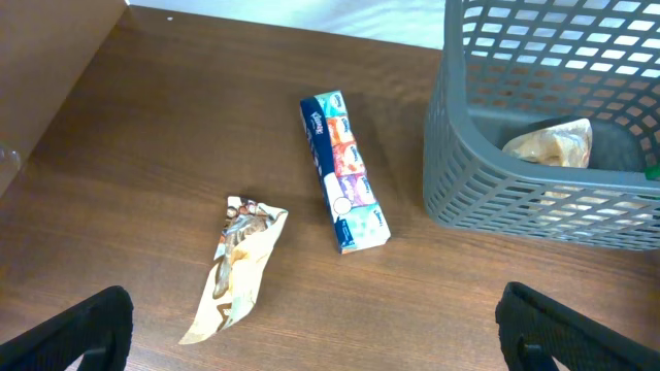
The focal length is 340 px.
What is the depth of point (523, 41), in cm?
47.2
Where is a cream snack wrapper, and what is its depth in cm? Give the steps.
Position in the image: (255, 221)
Edges: (214, 333), (258, 203)
Apparent size = √((258 - 214)² + (333 - 203)²) = 137 px
Actual size ≈ 18.2 cm
Depth = focal length · actual size / apparent size = 340 · 18.2 / 137 = 45.2 cm
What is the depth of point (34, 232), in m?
0.526
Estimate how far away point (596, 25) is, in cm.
44.1
